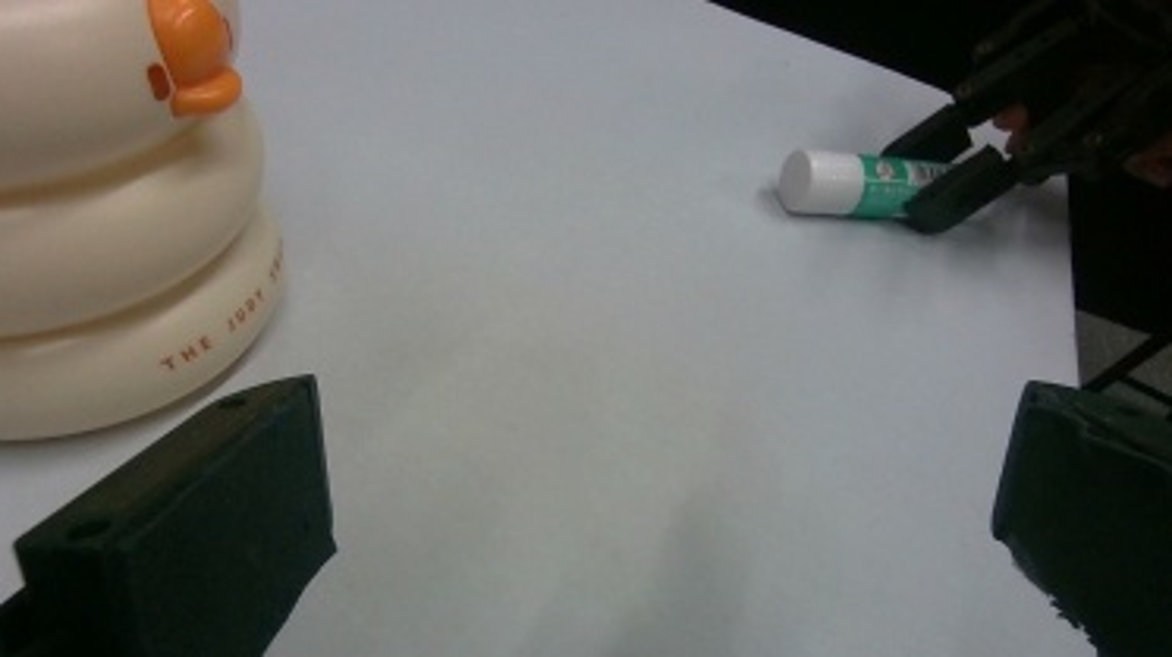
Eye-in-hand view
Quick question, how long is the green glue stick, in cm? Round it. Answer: close to 6 cm
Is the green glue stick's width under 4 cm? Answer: yes
